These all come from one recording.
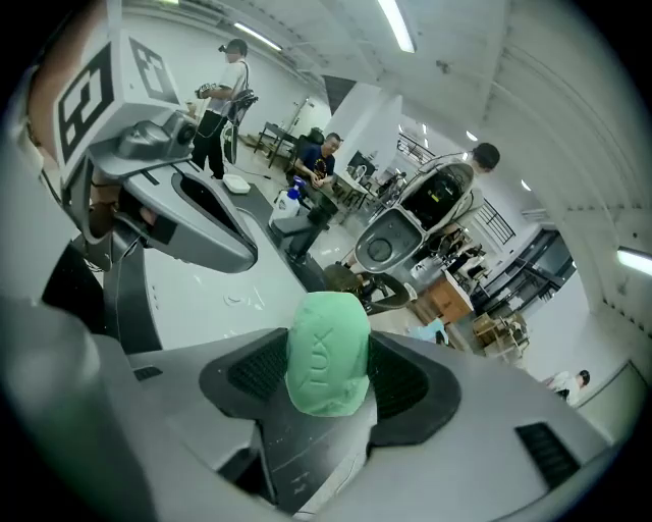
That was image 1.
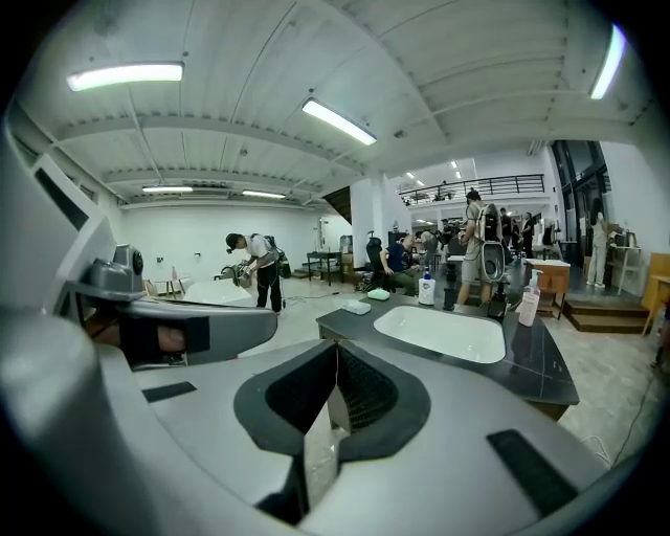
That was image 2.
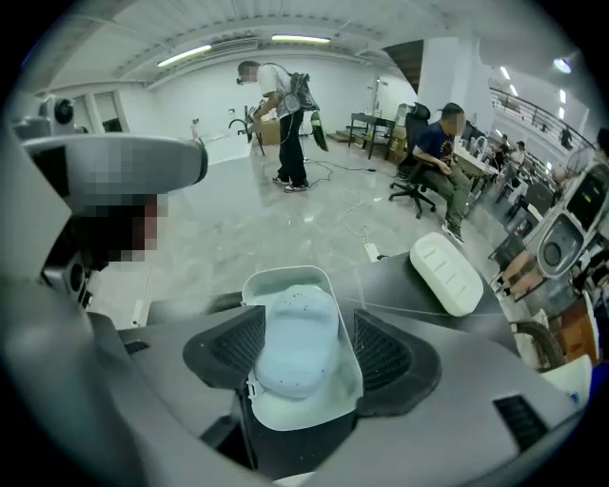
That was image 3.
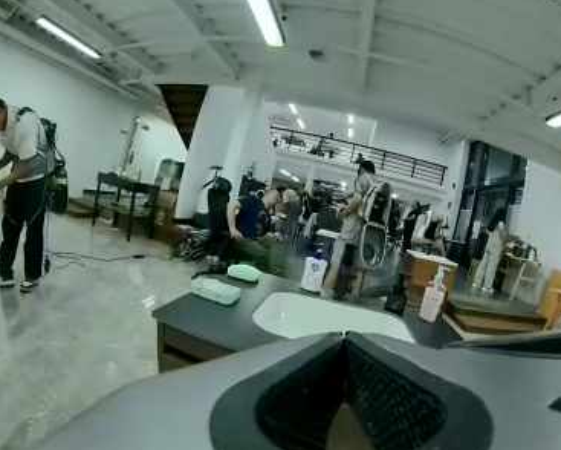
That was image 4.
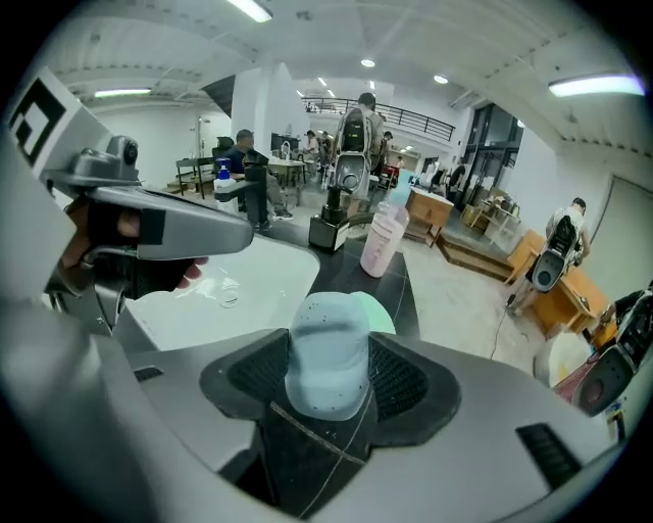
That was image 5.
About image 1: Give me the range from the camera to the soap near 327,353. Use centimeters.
7.7 cm
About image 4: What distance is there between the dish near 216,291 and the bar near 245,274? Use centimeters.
20.2 cm
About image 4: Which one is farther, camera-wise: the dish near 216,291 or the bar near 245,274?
the bar
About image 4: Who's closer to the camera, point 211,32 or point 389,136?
point 211,32
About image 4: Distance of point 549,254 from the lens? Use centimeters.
211.7 cm
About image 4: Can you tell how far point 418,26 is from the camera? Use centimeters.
140.7 cm
